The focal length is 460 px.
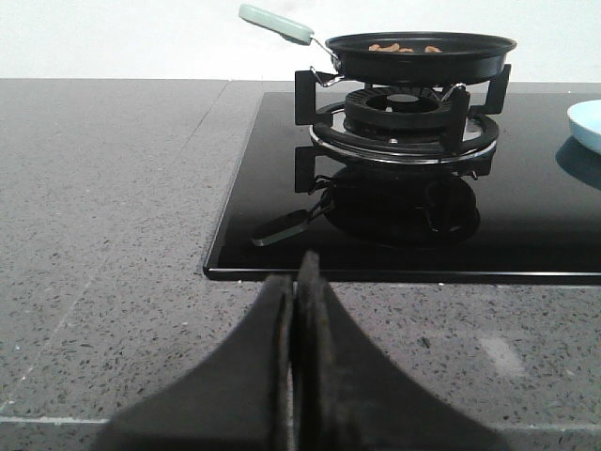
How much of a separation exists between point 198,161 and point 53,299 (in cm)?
19.5

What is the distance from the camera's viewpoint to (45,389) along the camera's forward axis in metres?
0.18

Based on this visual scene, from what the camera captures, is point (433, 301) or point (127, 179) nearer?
point (433, 301)

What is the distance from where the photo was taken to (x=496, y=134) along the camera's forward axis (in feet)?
1.41

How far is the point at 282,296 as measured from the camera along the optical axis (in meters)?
0.11

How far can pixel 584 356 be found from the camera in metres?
0.20

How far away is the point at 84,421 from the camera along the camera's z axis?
17.0 cm

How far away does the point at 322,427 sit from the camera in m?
0.07

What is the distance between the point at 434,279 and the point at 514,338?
50mm

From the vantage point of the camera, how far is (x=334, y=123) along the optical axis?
451 millimetres

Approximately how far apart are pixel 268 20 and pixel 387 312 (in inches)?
10.29

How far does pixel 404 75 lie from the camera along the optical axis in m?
0.36

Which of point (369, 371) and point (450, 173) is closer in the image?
point (369, 371)

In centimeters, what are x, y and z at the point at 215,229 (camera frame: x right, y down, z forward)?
(-5.3, 1.6, 28.6)

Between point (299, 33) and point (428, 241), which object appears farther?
point (299, 33)

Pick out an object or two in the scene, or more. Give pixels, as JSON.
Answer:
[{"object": "meat", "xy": [407, 49]}]

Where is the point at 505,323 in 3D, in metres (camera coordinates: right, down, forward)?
(0.096, 0.056, 0.219)

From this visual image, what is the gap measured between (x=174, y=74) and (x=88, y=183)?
0.39 meters
